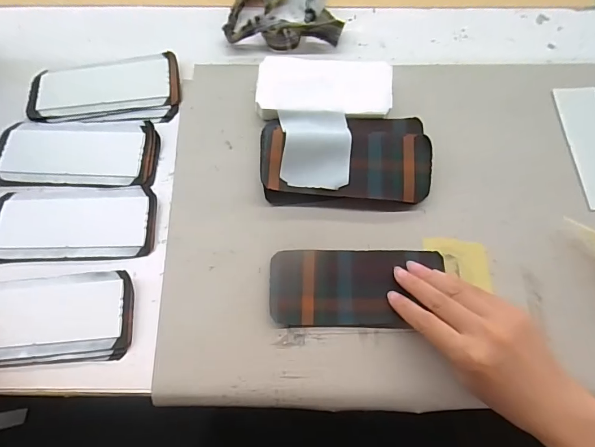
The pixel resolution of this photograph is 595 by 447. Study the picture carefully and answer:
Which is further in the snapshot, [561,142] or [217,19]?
[217,19]

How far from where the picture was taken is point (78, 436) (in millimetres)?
1034

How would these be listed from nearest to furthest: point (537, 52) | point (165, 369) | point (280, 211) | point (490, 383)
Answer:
point (490, 383)
point (165, 369)
point (280, 211)
point (537, 52)

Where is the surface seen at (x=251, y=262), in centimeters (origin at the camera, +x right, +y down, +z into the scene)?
(-4.5, 3.9, 37.3)

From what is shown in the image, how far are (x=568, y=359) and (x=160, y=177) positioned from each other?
434 millimetres

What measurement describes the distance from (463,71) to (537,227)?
8.15 inches

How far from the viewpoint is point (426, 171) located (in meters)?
0.388

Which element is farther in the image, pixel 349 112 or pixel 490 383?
pixel 349 112

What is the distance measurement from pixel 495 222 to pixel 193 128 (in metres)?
0.338

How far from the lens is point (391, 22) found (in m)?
0.474

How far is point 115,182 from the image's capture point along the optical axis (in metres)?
0.398

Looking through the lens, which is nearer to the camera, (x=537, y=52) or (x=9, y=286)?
(x=9, y=286)

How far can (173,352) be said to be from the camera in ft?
1.132

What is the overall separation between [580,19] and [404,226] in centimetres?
35.9

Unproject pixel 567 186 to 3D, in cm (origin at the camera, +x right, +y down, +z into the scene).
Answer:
(28.1, -3.8, 39.3)

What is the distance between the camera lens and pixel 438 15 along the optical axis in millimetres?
480

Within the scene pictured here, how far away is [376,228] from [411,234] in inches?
1.37

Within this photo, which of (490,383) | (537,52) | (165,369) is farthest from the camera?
(537,52)

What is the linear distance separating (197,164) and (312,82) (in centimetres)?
15.7

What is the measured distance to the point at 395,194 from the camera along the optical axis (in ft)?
1.244

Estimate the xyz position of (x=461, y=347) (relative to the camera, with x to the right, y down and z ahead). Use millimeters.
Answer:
(125, 94, 288)

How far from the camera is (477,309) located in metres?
0.303

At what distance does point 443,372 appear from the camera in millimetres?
329
